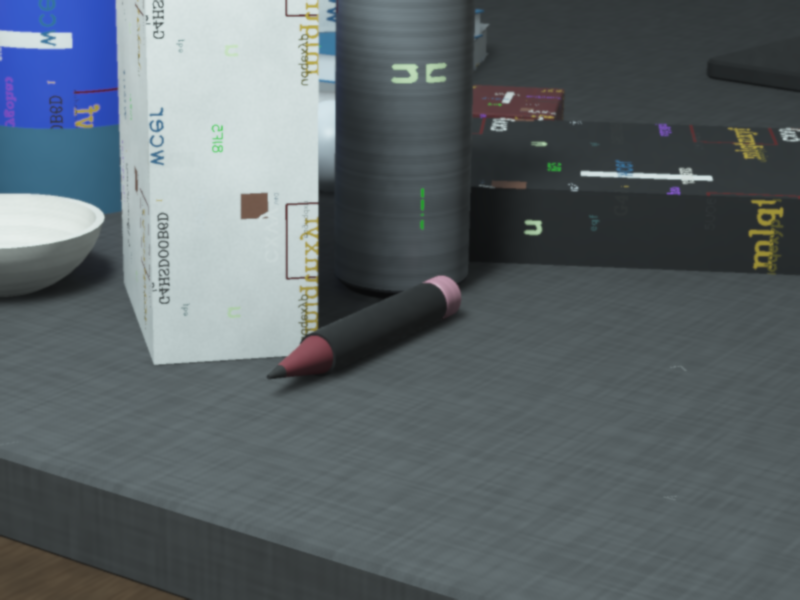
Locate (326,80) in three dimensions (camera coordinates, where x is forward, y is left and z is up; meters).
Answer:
(1.045, 0.040, 0.120)

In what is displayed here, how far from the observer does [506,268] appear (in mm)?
779

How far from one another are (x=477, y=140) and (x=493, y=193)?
8.8cm

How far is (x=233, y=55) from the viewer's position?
63.2cm

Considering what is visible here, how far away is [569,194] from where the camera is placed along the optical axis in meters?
0.775

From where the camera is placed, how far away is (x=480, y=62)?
121.6 cm

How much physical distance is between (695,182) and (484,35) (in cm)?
46.5

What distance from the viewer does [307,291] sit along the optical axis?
66.3cm

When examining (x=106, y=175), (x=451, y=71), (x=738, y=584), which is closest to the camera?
(x=738, y=584)

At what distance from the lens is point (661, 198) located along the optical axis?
77.2cm

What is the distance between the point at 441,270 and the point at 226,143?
126 mm

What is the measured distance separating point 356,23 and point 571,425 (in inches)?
7.32

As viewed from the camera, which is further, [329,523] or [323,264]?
[323,264]

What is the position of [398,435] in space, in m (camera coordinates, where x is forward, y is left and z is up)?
(0.600, 0.000, -0.043)

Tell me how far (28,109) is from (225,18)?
8.94 inches

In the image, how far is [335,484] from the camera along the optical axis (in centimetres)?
56.2

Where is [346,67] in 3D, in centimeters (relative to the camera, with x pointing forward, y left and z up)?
(71.6, 2.0, 8.7)

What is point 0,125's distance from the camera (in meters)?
0.837

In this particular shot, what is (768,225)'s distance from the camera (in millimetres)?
771

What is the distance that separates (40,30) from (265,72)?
216mm

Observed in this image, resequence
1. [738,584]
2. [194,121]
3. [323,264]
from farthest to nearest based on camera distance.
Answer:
[323,264]
[194,121]
[738,584]

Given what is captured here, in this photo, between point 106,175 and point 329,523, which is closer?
point 329,523
